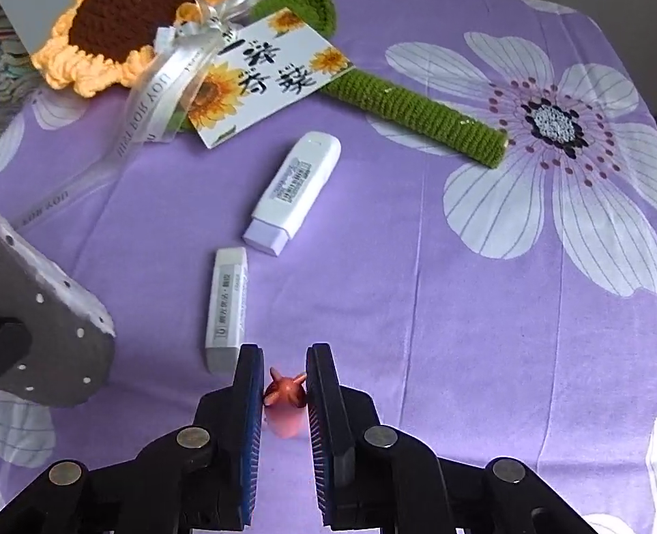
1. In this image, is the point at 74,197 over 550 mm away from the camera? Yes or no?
No.
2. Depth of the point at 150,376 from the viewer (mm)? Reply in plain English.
I'd estimate 191 mm.
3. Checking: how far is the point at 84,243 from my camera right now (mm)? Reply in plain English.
Looks like 233 mm.
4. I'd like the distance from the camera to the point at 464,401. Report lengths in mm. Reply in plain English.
Depth: 178 mm.
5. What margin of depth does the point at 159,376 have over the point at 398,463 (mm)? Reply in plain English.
Roughly 121 mm farther from the camera.
